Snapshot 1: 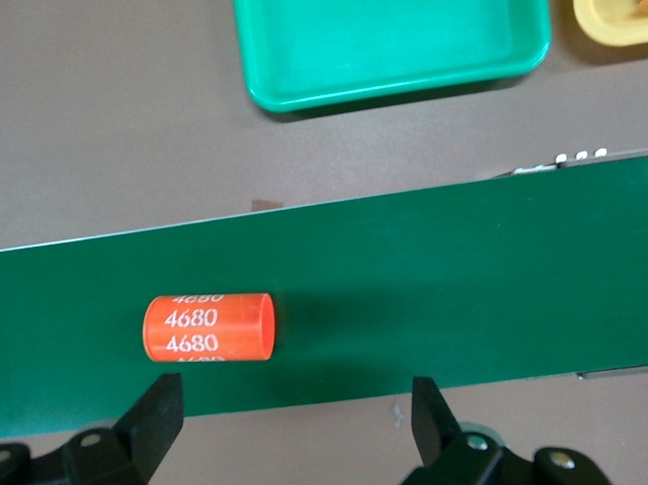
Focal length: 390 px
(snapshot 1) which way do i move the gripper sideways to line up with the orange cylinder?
left
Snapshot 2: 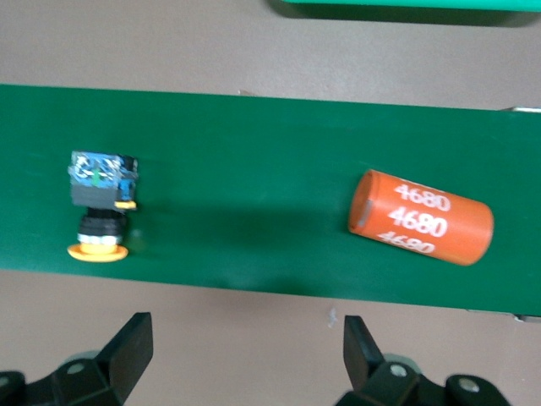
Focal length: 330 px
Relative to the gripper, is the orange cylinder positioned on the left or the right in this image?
right
